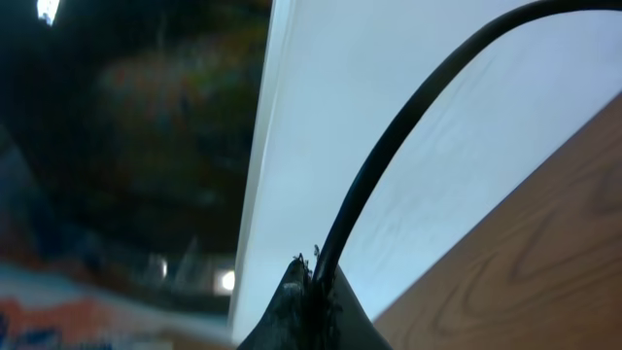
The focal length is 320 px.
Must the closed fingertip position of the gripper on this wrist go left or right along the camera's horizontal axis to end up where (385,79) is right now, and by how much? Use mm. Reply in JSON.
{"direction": "right", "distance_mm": 87}

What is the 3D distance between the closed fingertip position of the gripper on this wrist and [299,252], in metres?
0.549

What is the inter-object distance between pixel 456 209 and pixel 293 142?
10.73 inches

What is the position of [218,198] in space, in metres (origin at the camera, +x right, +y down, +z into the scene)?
(-0.419, 0.120, 1.474)

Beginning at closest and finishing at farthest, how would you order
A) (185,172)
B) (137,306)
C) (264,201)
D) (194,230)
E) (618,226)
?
1. (618,226)
2. (264,201)
3. (137,306)
4. (194,230)
5. (185,172)

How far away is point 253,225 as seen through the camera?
58.3 centimetres

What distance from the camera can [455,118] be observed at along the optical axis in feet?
1.234

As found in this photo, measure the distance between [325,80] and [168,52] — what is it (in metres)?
1.832

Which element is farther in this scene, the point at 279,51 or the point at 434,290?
the point at 434,290

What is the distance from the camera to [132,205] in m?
1.356

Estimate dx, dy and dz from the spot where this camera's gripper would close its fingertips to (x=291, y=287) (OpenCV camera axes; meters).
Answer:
(-0.004, -0.006, -0.015)

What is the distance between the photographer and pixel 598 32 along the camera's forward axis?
0.295 m

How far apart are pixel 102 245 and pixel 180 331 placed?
18.11 inches

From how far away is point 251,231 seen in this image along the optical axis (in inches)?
23.69

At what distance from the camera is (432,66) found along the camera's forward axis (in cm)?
33.6

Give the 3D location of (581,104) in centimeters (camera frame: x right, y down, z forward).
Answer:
(30.2, -7.6, 34.5)

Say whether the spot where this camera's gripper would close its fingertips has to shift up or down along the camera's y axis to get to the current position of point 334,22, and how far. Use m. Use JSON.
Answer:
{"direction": "up", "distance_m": 0.187}

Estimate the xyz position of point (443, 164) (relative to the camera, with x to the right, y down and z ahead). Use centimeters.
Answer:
(18.4, -1.1, 42.7)

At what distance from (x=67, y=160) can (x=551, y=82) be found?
5.644ft

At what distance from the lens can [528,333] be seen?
1.186 ft

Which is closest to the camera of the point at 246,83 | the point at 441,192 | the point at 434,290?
the point at 441,192

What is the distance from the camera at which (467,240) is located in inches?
20.20

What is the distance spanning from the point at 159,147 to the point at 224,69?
0.685 meters

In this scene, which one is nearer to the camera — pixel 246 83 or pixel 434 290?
pixel 434 290

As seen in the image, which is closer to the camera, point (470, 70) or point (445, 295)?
point (470, 70)

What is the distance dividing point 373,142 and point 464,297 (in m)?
0.290

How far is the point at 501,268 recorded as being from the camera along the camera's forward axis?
0.426 metres
